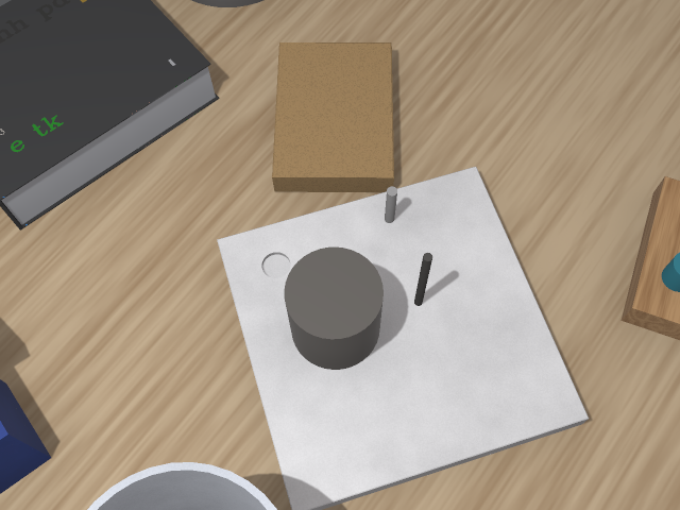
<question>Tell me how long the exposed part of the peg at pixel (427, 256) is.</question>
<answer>6cm</answer>
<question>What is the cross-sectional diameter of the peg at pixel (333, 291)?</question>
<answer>5cm</answer>
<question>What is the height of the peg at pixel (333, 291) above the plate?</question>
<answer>5cm</answer>
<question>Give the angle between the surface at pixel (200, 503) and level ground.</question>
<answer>83 deg</answer>
